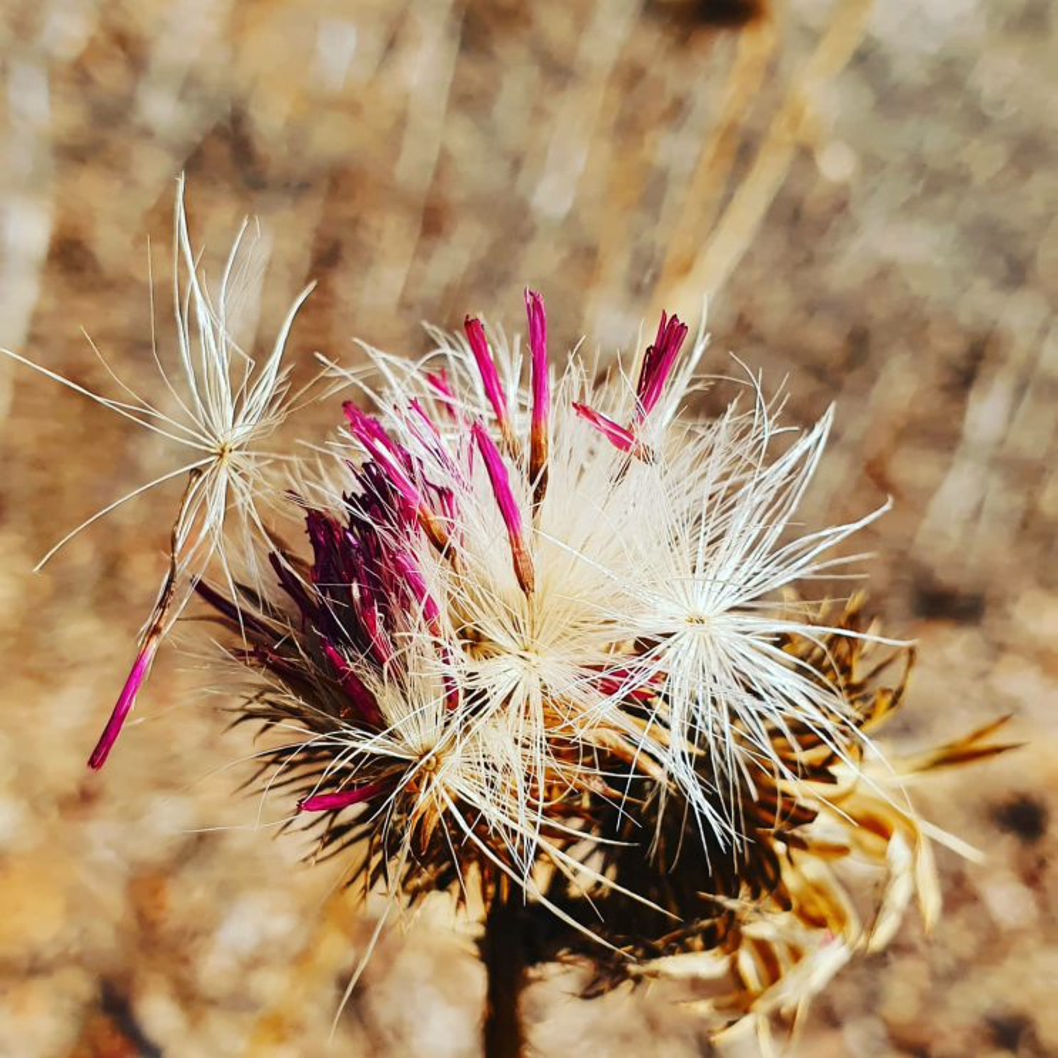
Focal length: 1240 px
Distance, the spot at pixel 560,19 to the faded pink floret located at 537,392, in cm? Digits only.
2.8
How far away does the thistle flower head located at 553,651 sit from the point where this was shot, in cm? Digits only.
7.1
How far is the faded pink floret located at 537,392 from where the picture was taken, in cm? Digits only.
7.4
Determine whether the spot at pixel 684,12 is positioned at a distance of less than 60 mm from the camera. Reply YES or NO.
NO
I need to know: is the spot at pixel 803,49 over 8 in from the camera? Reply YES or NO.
NO
